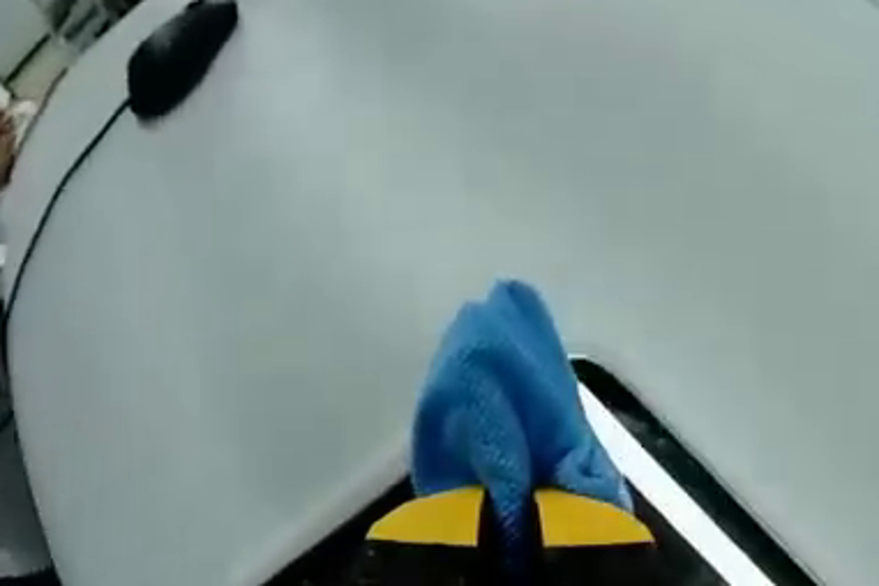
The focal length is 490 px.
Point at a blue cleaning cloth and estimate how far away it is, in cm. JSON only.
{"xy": [499, 418], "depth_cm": 11.6}
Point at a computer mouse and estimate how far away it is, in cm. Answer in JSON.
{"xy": [176, 54], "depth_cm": 23.3}
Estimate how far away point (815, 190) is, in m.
0.159
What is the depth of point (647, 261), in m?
0.158
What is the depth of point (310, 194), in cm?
19.2
